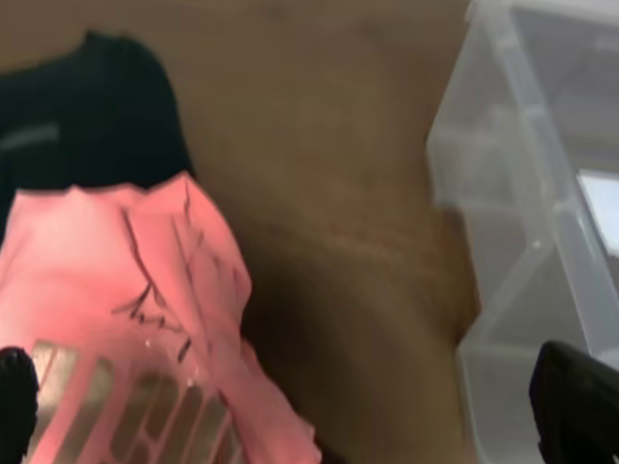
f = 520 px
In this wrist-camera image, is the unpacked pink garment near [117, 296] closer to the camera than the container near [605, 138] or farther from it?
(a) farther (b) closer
b
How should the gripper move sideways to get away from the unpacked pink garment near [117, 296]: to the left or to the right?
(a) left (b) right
b
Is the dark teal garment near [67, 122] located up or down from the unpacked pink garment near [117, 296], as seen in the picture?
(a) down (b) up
b
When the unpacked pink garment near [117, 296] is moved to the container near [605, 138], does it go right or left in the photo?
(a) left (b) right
b
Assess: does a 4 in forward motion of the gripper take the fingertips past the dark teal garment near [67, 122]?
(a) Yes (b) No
b
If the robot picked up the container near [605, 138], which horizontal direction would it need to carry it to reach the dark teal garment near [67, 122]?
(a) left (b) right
a
